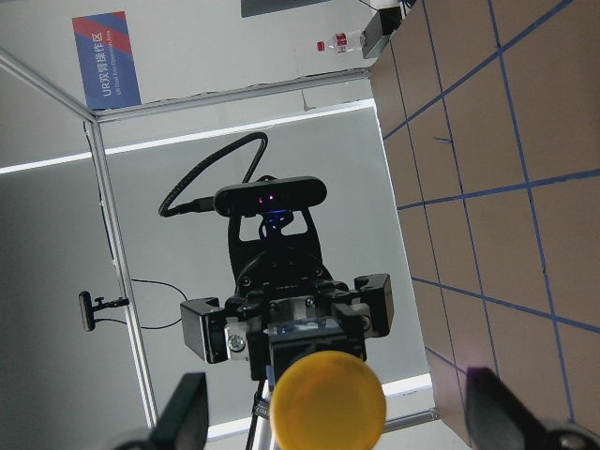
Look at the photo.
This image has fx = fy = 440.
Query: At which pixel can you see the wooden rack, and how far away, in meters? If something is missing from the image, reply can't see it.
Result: can't see it
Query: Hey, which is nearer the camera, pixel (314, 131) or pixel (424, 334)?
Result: Pixel (424, 334)
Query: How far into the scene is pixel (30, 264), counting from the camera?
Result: 2.43 m
